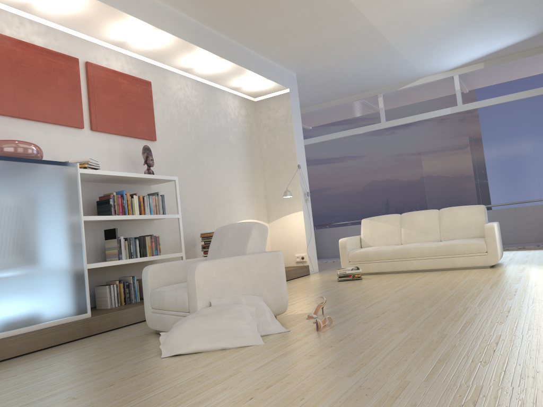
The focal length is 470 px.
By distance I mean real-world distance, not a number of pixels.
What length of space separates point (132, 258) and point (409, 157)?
1206cm

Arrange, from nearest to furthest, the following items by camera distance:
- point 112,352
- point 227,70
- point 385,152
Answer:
1. point 112,352
2. point 227,70
3. point 385,152

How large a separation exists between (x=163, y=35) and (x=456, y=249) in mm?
4618

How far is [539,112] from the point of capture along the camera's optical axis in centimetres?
853

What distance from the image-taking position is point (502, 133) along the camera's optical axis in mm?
8830

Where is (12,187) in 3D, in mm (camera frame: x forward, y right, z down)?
(3730, -2050, -124)

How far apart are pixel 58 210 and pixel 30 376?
5.11 ft

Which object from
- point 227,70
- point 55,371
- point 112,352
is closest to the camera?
point 55,371

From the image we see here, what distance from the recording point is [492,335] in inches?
107

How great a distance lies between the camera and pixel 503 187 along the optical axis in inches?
347

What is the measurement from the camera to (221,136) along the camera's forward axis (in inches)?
295

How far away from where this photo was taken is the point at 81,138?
517 centimetres

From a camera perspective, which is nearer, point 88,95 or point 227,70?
point 88,95

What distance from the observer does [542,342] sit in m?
2.46

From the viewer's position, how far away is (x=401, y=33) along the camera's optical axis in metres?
7.20

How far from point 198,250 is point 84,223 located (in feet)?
6.21

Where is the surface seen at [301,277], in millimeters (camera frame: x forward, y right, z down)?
(7640, 495, 1202)

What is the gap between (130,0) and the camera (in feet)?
16.7

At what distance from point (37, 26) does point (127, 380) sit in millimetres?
3984

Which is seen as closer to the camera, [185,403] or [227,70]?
[185,403]

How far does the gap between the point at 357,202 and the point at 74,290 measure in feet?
38.4

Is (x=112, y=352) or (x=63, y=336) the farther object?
(x=63, y=336)

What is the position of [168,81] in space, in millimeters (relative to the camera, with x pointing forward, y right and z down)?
(6555, -1430, -1704)
